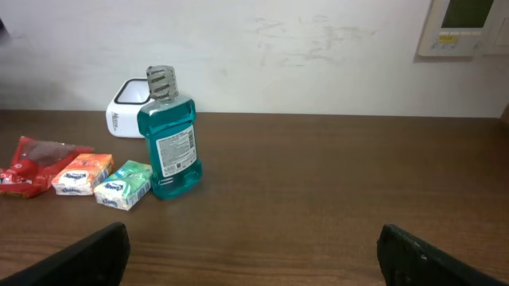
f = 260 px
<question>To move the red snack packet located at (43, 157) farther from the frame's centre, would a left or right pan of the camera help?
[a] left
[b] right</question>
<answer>b</answer>
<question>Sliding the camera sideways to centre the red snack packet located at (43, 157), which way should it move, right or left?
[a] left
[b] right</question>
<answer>a</answer>
